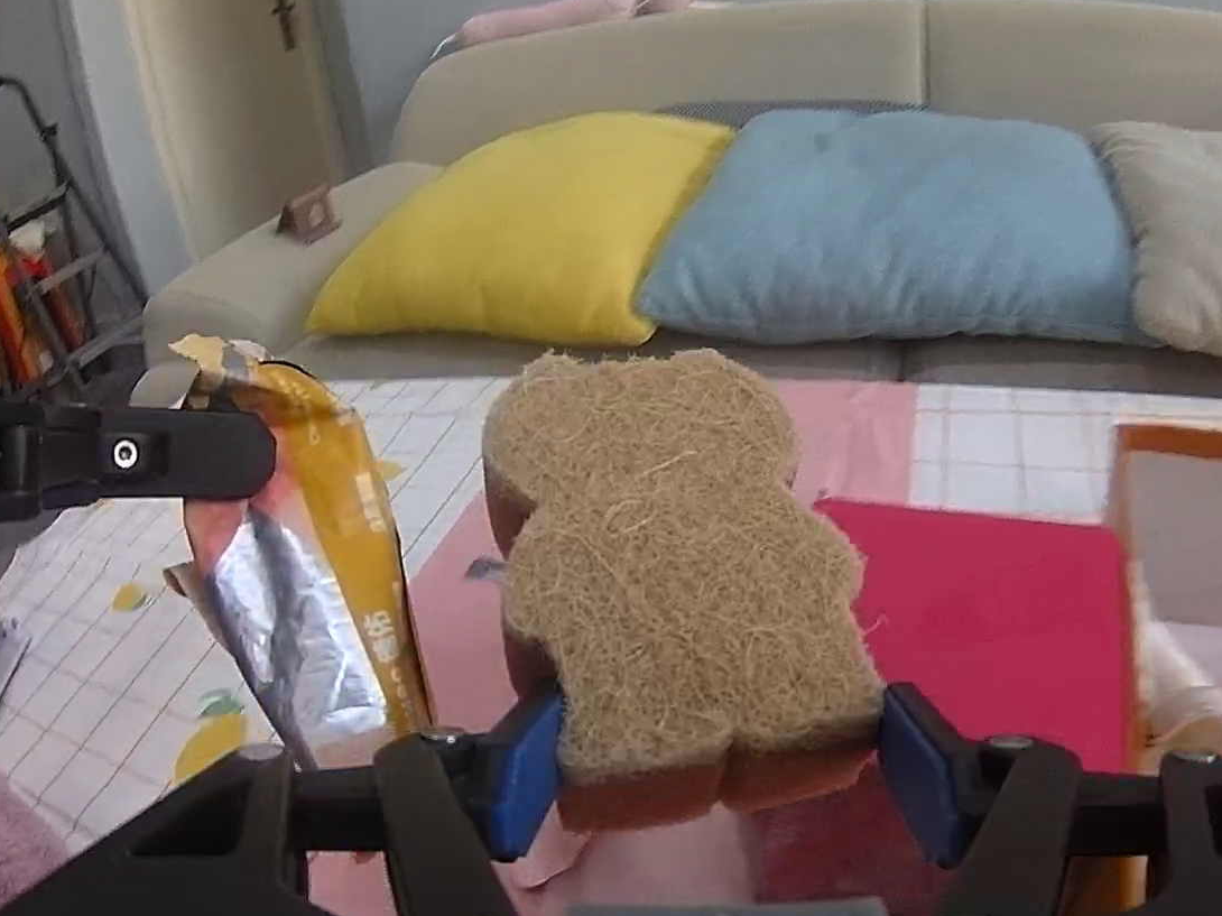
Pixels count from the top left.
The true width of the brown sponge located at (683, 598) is 6.3 centimeters.
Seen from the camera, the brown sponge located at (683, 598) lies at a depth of 14.4 centimeters.
